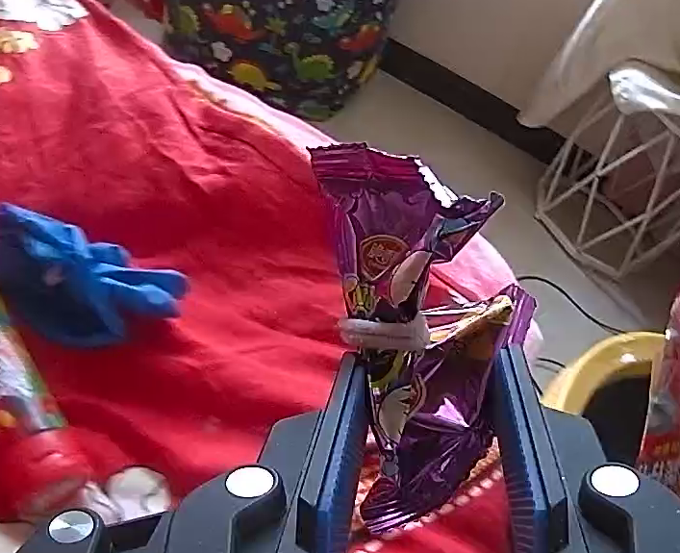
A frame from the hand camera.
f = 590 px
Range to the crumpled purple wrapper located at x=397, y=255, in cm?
The crumpled purple wrapper located at x=397, y=255 sits about 12.1 cm away.

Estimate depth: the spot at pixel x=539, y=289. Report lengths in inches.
Roughly 47.1 in from the viewpoint.

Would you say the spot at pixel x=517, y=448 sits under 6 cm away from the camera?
No

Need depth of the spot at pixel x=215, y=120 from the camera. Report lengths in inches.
Around 13.0 in.

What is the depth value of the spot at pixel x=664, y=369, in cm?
17.3 cm or so.

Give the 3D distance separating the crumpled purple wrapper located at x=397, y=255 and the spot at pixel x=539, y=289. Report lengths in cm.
About 115.1 cm apart.

